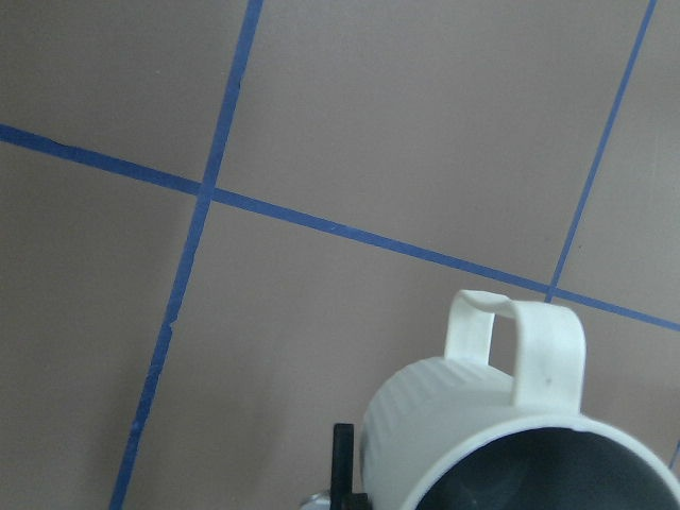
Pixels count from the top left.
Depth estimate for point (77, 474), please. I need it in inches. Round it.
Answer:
About 14 inches
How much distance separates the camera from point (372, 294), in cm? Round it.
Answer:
About 44 centimetres
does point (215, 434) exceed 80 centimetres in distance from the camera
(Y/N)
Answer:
N
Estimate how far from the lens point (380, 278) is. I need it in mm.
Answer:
About 445 millimetres
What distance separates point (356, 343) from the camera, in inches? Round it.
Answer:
About 18 inches
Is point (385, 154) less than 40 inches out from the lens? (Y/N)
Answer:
Y
